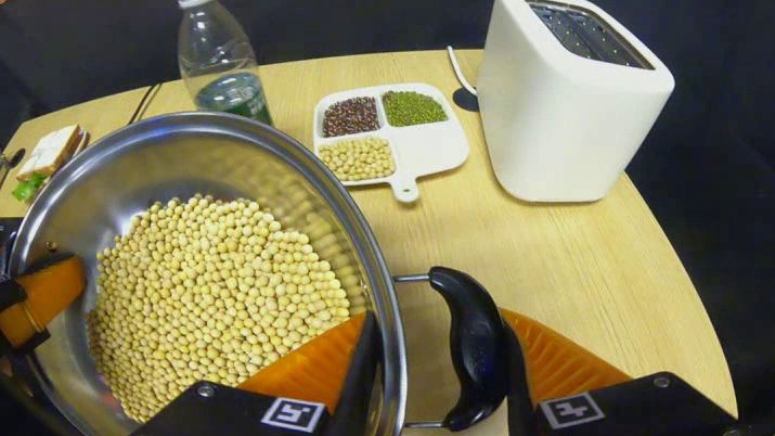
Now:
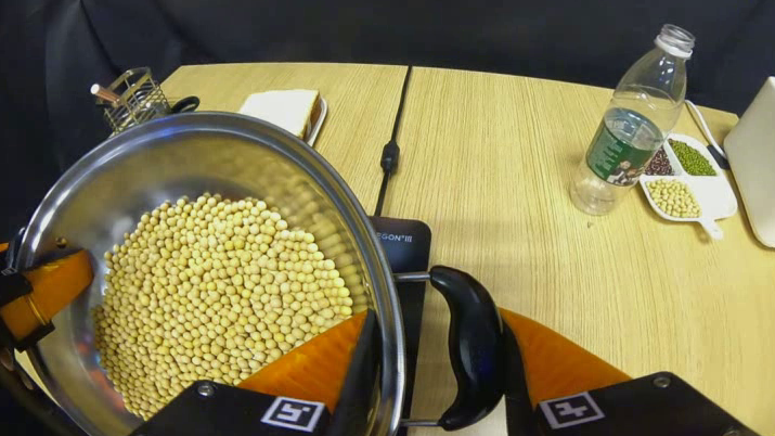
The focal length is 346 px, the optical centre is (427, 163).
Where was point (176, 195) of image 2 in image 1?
[166, 197]
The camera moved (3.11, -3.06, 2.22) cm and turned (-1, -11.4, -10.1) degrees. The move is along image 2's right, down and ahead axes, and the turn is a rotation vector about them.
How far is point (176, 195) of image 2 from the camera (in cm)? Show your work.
Match in image 1: (166, 197)
Lens distortion: too large to triangulate
Estimated depth ≈ 19.6 cm
